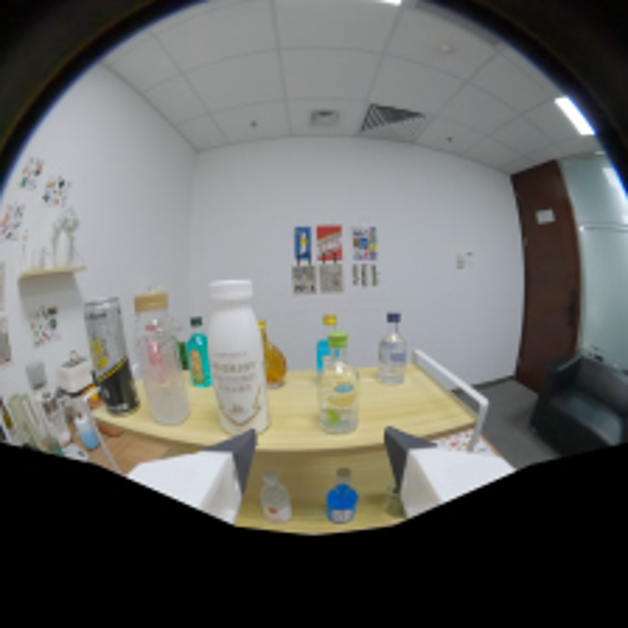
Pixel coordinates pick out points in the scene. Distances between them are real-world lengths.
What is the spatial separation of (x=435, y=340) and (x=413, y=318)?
0.340 m

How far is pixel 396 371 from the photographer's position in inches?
12.31

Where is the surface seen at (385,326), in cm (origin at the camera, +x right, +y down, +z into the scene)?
(62.2, 9.5, 207.6)

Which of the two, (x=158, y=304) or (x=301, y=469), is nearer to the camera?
(x=158, y=304)

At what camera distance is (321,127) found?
166.7 centimetres

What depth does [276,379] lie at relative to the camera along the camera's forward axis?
323 millimetres

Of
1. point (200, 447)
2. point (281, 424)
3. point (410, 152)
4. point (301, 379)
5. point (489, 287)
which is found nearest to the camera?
point (200, 447)

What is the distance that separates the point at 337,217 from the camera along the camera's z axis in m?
1.935

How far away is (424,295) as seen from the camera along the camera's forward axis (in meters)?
2.048

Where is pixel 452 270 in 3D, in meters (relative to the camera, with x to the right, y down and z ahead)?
(1.305, -0.426, 2.019)

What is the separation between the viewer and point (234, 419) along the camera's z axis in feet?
0.677

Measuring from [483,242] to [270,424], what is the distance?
2639mm

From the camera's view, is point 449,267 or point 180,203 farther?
point 449,267

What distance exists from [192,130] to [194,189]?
1.994 ft

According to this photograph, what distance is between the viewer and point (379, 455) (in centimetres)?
38.6

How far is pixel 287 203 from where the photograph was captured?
1909 mm

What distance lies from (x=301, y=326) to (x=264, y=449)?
1.863 m

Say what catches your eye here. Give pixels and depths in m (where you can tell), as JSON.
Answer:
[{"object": "wooden table", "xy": [421, 407], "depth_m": 0.248}, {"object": "clear bottle", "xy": [337, 379]}, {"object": "milky bottle", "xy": [239, 357], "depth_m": 0.200}, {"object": "dark can", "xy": [107, 357], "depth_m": 0.201}]
